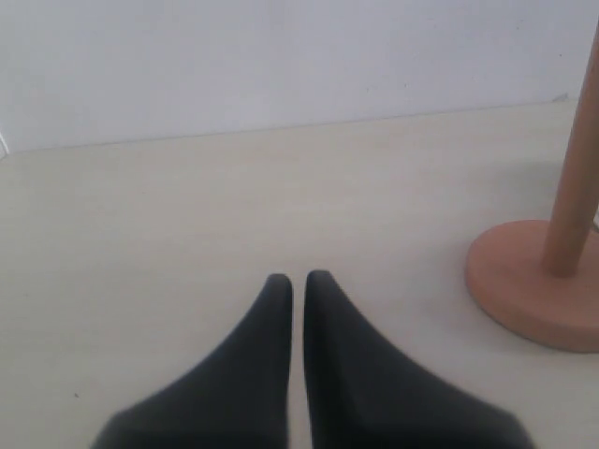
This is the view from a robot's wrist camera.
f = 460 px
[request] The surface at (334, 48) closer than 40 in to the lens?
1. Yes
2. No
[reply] 1. Yes
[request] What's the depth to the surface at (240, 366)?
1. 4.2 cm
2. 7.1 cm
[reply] 2. 7.1 cm
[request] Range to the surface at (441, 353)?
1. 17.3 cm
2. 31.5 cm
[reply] 2. 31.5 cm
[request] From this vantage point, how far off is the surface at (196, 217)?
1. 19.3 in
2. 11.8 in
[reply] 1. 19.3 in
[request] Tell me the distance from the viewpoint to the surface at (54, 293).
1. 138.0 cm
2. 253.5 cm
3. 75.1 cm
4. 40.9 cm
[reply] 4. 40.9 cm
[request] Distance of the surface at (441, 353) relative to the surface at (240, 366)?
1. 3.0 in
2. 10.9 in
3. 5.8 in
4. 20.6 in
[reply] 2. 10.9 in
